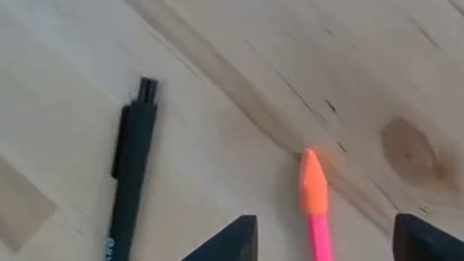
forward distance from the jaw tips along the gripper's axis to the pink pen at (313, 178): 5.3 centimeters
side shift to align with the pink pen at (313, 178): left by 0.2 centimeters
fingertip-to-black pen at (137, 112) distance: 9.5 centimeters
